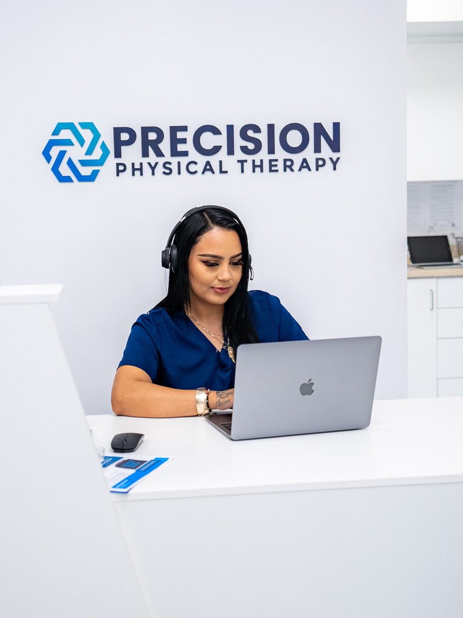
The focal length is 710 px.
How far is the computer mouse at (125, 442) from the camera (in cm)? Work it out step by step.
Opposite edges: (110, 442), (140, 442)
Real size ~ 6.9 cm
Apparent size = 140 - 110 = 30 px
Distance = focal length * real size / apparent size = 710 * 6.9 / 30 = 163.3 cm
